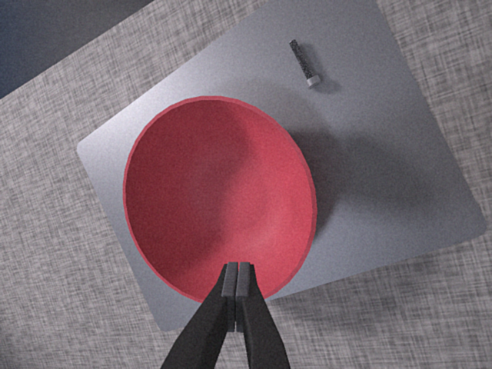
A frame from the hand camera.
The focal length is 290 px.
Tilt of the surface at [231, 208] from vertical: 90 degrees
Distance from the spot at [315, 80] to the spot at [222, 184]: 11.6 cm
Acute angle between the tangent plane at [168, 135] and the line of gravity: 30 degrees
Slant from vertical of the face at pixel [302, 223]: 31 degrees
